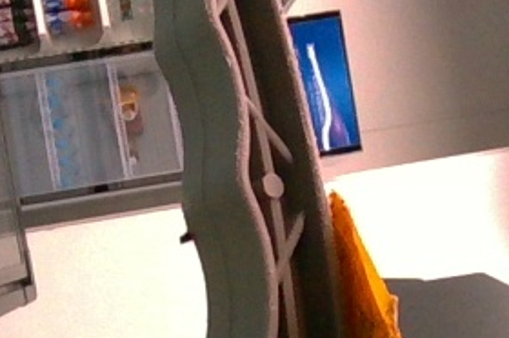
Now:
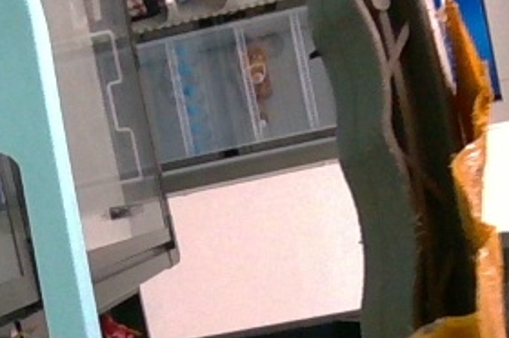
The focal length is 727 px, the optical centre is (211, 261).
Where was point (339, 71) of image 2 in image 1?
moved
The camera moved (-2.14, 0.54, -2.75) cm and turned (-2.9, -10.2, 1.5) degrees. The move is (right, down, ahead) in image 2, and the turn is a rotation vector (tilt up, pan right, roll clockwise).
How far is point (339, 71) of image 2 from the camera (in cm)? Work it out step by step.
In image 1: it moved, so can't triangulate
Estimated depth ≈ 10.3 cm
